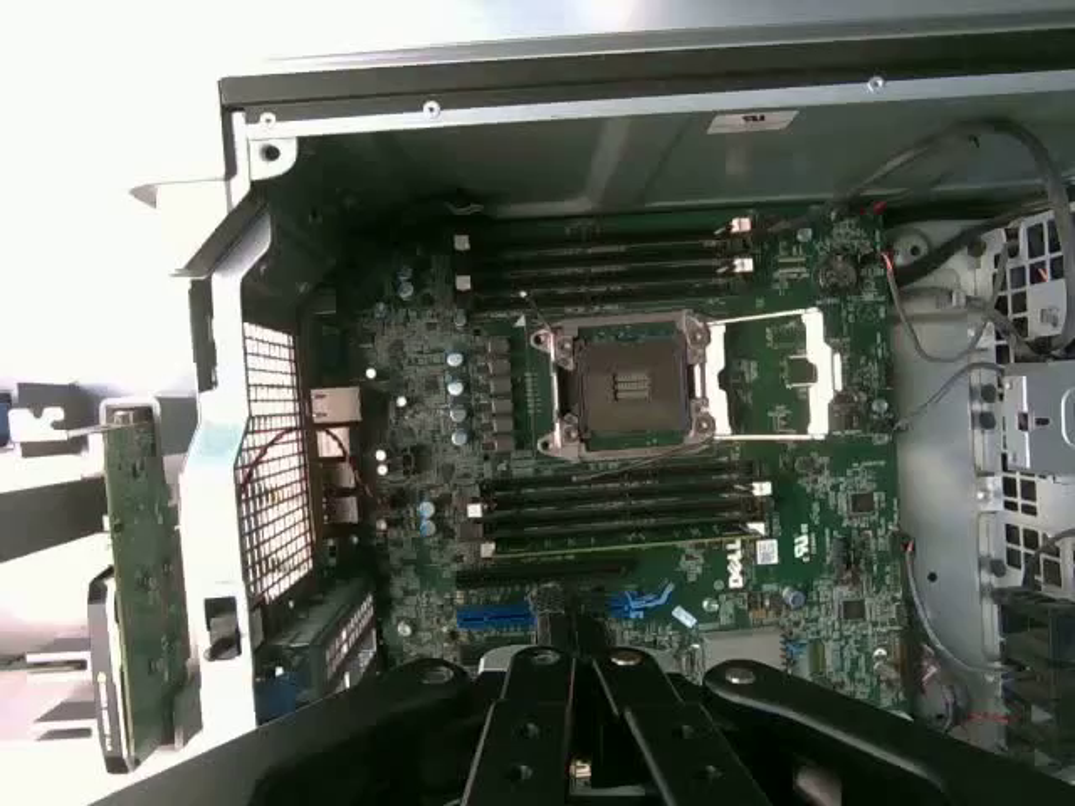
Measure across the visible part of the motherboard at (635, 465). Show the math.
True span ≈ 29.0 cm
Edges: (356, 475), (893, 456)
Apparent span = √((893 − 356)² + (475 − 456)²) = 537 px
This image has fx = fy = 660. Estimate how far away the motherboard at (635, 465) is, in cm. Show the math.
Distance from the camera = focal length × true span / apparent span = 660 × 29.0 / 537 = 35.6 cm
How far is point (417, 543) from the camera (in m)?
0.355
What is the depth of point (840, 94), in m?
0.207
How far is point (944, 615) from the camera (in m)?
0.377
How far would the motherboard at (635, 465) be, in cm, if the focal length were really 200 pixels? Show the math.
Distance from the camera = focal length × true span / apparent span = 200 × 29.0 / 537 = 10.8 cm
